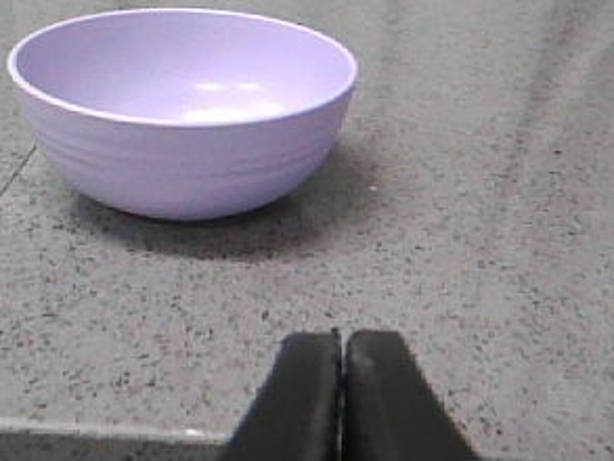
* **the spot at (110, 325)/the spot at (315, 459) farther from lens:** The spot at (110, 325)
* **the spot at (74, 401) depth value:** 30.7 cm
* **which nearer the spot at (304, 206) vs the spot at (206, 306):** The spot at (206, 306)
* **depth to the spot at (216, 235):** 39.5 cm
